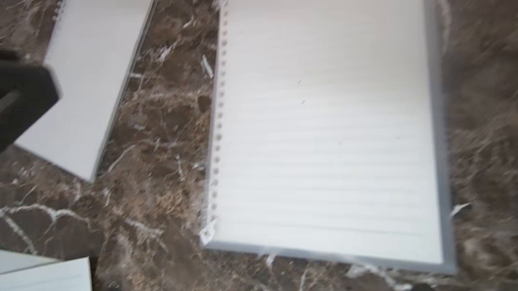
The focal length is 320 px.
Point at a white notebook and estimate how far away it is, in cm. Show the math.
Pixel: (328, 167)
Edge pixels: (214, 103), (440, 87)
Apparent size = √((440 − 214)² + (103 − 87)²) = 227 px
Actual size ≈ 18.6 cm
Distance from the camera = focal length × actual size ÷ apparent size = 320 × 18.6 ÷ 227 = 26.2 cm
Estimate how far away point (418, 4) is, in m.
0.25
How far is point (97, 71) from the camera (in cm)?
36.7
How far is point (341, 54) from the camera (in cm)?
26.2
